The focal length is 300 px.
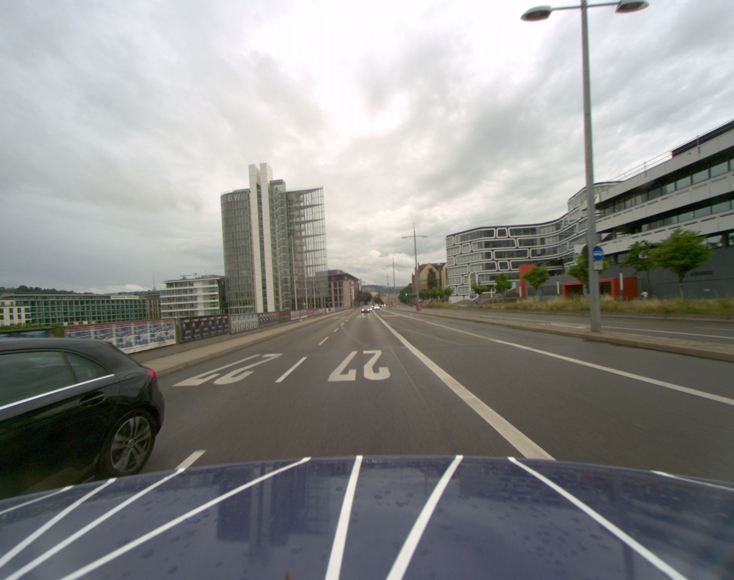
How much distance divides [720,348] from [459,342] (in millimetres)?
8290

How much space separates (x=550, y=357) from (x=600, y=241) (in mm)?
63444

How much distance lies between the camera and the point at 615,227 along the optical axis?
1846 inches

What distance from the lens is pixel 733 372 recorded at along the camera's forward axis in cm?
661

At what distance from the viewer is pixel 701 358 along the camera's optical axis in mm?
7513

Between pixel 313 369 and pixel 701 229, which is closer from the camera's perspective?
pixel 313 369

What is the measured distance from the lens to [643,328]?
17.6m

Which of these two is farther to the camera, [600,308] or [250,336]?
[600,308]

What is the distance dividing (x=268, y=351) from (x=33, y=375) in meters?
9.66

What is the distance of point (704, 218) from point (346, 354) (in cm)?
4817

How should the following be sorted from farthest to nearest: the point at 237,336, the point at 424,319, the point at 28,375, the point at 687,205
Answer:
the point at 687,205 > the point at 424,319 > the point at 237,336 > the point at 28,375

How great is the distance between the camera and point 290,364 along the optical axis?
8644mm

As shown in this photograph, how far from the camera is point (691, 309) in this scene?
62.3ft

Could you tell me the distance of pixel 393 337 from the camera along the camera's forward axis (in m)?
16.6

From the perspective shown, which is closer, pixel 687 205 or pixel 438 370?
pixel 438 370

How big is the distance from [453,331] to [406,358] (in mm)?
9597

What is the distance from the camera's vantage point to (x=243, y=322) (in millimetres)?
15569

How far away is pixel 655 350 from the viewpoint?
8913 mm

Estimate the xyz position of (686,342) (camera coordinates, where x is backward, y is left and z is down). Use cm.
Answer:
(-1155, -1218, 203)

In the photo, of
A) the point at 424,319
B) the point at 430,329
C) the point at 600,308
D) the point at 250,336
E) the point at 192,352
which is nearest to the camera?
the point at 192,352

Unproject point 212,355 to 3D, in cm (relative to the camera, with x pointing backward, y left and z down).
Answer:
(-1007, 544, 230)

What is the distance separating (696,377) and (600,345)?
396 centimetres

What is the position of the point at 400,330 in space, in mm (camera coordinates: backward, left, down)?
(-21062, -2329, 2918)
